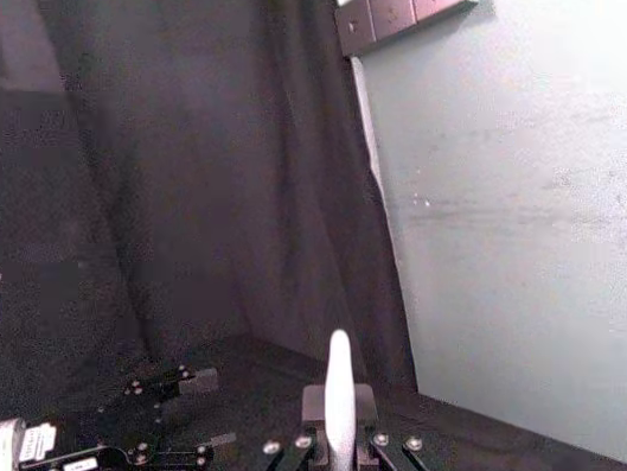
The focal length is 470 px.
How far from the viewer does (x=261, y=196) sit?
2.794 feet

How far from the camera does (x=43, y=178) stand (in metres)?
0.682

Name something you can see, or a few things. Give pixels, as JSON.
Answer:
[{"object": "handle", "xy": [337, 366]}]

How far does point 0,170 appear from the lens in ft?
2.140

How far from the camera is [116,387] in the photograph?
733 millimetres

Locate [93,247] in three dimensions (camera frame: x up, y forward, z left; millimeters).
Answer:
(-19, 728, 348)

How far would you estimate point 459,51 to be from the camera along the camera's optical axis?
0.712m

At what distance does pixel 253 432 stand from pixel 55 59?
59.5cm

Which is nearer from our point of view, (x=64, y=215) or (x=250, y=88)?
(x=64, y=215)

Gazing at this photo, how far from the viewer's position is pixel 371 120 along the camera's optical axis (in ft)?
2.879

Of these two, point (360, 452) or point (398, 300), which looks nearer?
point (360, 452)

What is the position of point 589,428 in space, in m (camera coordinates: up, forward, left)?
(-0.290, 0.708, -0.414)

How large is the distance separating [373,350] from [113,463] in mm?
626

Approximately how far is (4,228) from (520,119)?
2.497 ft

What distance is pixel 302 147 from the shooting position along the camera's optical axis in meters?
0.860

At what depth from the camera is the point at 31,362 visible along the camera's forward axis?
0.695 m

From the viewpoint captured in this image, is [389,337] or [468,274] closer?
[468,274]

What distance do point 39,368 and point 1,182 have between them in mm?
284
